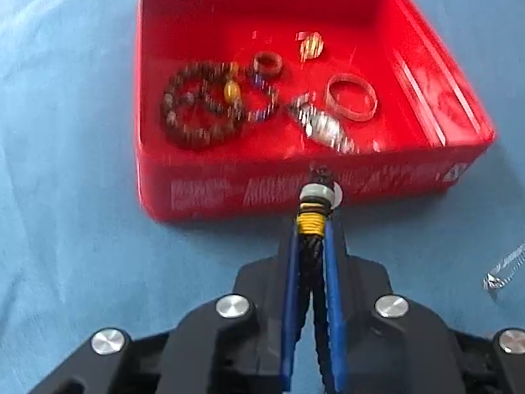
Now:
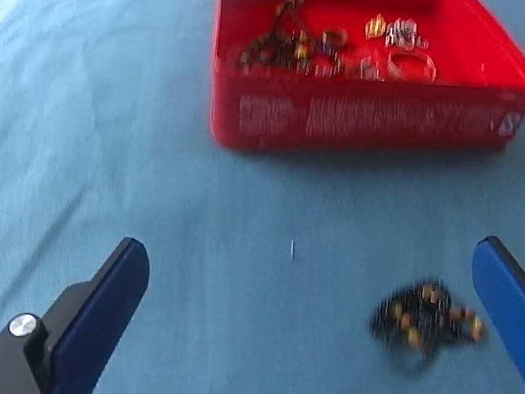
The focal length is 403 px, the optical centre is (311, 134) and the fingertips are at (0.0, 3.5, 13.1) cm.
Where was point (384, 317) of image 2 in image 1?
out of view
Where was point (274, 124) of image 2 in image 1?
[209, 200]
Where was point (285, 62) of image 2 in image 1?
[215, 104]
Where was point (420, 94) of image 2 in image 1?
[366, 161]
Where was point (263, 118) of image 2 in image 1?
[196, 196]
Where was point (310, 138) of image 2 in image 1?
[247, 207]
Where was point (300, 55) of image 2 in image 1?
[231, 94]
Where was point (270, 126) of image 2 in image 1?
[205, 201]
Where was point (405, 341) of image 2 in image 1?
out of view
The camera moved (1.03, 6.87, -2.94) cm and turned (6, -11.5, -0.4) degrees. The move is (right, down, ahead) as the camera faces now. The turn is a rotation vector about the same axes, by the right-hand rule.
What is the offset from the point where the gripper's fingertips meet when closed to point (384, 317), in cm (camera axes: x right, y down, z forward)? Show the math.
Match in image 1: out of view, so can't triangulate
Depth: about 20.4 cm
Right of the camera: about 4.1 cm
Down from the camera: about 10.1 cm
Offset = (right, down, depth) - fingertips = (4.1, 10.1, 20.4) - (0.0, 3.5, 13.1) = (4.1, 6.6, 7.3) cm
Would the fingertips close on that exact spot? no
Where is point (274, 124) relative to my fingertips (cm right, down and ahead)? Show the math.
Match in image 1: (209, 200)
Lens distortion: small
With the camera's turn undone = (209, 200) rotated by (-6, 11.5, 0.4) degrees = (290, 241)
Parallax in y = 241 - 124 = 117 px
Pixels from centre = 241 - 134 = 107 px
Depth = (focal length * move down - pixels from centre * move ahead) / parallax = (403 * 6.87 - 107 * (-2.94)) / 117 = (2768.61 - (-314.58)) / 117 = 3083.19 / 117 = 26.4 cm
Right of the camera = (x - centre x) * depth / focal length = (274 - 311) * 26.4 / 403 = -2.4 cm
Down from the camera = (y - centre y) * depth / focal length = (124 - 134) * 26.4 / 403 = -0.7 cm
Offset = (right, down, depth) - fingertips = (-2.4, -0.7, 26.4) - (0.0, 3.5, 13.1) = (-2.4, -4.2, 13.3) cm
Would the fingertips close on that exact spot? no
